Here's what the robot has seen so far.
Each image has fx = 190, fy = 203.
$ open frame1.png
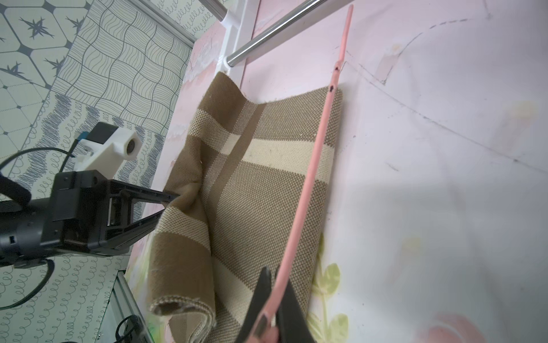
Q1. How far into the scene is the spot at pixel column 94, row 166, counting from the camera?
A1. Roughly 22.3 centimeters from the viewpoint.

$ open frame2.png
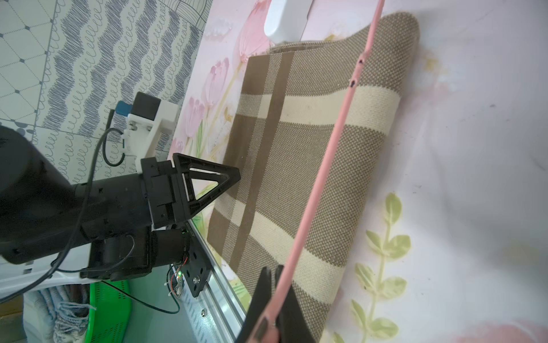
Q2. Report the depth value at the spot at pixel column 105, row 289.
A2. The camera is 51.3 centimeters from the spot at pixel column 105, row 289.

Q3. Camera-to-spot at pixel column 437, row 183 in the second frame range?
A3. Depth: 15.3 centimeters.

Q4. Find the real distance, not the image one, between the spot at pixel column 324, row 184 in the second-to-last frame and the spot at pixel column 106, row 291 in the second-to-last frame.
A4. It comes to 69.3 centimeters.

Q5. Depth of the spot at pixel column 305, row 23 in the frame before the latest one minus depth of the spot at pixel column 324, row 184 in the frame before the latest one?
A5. Roughly 10.2 centimeters farther from the camera.

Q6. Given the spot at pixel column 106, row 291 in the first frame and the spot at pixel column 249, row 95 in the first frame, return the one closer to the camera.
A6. The closer one is the spot at pixel column 249, row 95 in the first frame.

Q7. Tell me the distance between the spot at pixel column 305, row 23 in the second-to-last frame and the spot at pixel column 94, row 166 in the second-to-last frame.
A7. It comes to 32.4 centimeters.

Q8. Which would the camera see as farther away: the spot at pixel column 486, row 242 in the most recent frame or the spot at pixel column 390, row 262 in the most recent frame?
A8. I think the spot at pixel column 390, row 262 in the most recent frame.

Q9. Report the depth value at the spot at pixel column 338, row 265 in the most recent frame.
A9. Approximately 15.9 centimeters.

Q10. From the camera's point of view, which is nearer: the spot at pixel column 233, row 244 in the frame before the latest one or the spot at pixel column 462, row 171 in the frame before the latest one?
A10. The nearer one is the spot at pixel column 462, row 171 in the frame before the latest one.

